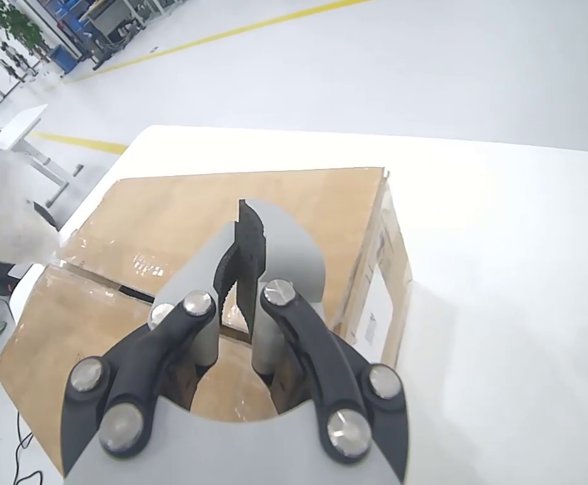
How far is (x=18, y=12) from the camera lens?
142.41 inches

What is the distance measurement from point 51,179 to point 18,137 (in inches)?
26.88

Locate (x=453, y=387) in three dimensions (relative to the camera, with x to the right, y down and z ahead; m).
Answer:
(0.127, 0.117, 0.263)

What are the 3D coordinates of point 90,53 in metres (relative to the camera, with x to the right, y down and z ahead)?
(-3.103, -2.900, 3.941)

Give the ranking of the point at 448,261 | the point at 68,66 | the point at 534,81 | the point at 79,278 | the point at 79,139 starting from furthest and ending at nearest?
the point at 68,66, the point at 79,139, the point at 534,81, the point at 448,261, the point at 79,278

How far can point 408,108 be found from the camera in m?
1.26

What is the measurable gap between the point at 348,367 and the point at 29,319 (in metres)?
0.34

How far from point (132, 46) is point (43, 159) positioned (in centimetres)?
294.0

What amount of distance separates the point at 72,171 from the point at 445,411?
2.95 m

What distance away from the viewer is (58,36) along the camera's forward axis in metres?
3.82

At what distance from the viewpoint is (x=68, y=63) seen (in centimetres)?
418.0

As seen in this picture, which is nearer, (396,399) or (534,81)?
(396,399)

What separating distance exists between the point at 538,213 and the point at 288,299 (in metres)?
0.32

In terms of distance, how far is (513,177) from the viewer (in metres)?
0.33

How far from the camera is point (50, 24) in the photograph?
3.73 meters

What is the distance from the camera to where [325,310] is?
160 mm

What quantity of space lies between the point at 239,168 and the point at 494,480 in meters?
0.48

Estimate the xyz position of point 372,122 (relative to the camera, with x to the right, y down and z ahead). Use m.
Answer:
(0.329, -0.508, 1.298)

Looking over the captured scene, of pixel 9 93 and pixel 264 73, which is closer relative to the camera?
pixel 264 73

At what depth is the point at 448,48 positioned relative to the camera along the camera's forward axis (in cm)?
133.9

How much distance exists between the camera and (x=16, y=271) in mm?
1754

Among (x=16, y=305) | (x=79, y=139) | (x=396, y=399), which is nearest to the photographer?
(x=396, y=399)

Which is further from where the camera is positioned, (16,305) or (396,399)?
(16,305)
